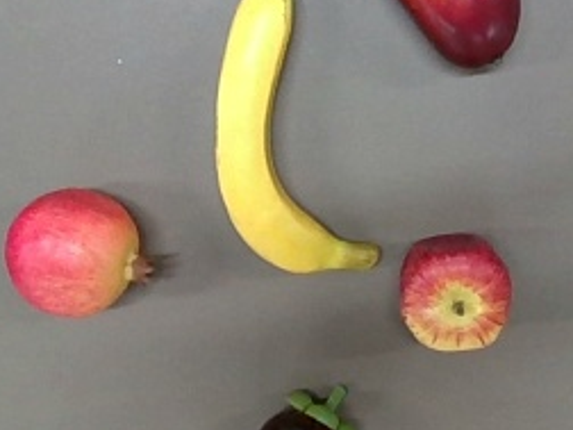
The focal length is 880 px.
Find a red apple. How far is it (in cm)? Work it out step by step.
Position in the image: (455, 292)
Endpoints: (455, 235), (455, 349)
Size in the image = 349 − 235 = 114 px
Physical size ≈ 6.6 cm
Distance = focal length × physical size ÷ size in the image = 880 × 6.6 ÷ 114 = 50.9 cm
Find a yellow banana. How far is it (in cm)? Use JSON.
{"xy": [285, 235], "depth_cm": 53.4}
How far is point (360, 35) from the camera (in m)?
0.544
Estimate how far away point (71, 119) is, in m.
0.561
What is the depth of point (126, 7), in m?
0.548
